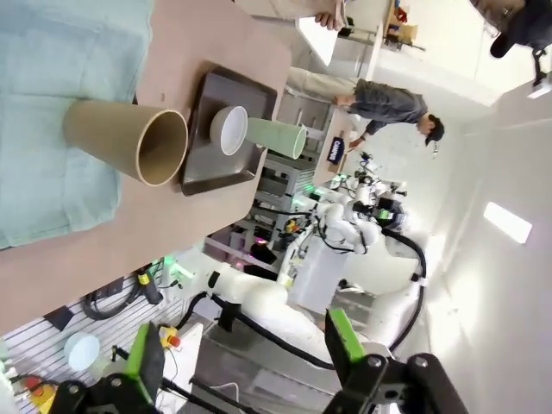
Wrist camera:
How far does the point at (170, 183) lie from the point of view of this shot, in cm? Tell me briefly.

64 centimeters.

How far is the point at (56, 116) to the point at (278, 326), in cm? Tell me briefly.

Best guess: 81 centimeters.

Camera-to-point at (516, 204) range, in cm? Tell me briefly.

218 centimeters, roughly.

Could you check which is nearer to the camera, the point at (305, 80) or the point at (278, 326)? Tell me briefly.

Closer: the point at (278, 326)

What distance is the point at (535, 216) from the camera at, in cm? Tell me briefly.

I'd estimate 182 centimeters.

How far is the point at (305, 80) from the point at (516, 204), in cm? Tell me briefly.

Straight line: 221 centimeters.

